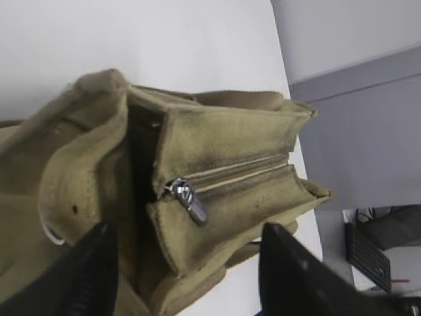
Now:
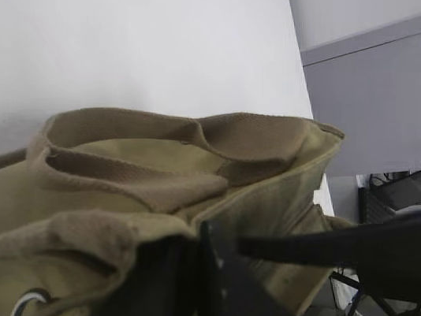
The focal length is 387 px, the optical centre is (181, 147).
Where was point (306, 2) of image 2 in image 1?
[296, 39]
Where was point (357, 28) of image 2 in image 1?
[341, 63]
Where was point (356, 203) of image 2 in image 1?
[343, 238]
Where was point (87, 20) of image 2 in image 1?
[107, 22]
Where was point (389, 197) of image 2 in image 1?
[377, 236]
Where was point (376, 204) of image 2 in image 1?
[363, 242]
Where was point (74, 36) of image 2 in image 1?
[96, 33]
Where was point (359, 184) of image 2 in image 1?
[346, 220]
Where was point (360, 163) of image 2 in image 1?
[346, 195]
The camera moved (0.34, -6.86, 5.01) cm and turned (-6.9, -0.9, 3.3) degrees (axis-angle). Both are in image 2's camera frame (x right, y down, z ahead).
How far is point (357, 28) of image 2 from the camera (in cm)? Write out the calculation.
In image 1: (341, 63)
Lens distortion: small
With the camera's turn undone = (341, 63) rotated by (6.9, 0.9, -3.3) degrees = (347, 2)
Parallax in y = 2 - 28 = -26 px
Pixels from centre = 2 - 147 = -145 px
Depth = (focal length × move down - pixels from centre × move ahead) / parallax = (387 × (-6.86) - (-145) × 5.01) / (-26) = (-2654.82 - (-726.45)) / (-26) = -1928.37 / (-26) = 74.2 cm
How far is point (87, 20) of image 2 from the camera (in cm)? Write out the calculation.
In image 1: (107, 22)
Lens distortion: small
With the camera's turn undone = (107, 22) rotated by (6.9, 0.9, -3.3) degrees = (101, -27)
Parallax in y = -27 - 20 = -47 px
Pixels from centre = -27 - 147 = -174 px
Depth = (focal length × move down - pixels from centre × move ahead) / parallax = (387 × (-6.86) - (-174) × 5.01) / (-47) = (-2654.82 - (-871.74)) / (-47) = -1783.08 / (-47) = 37.9 cm
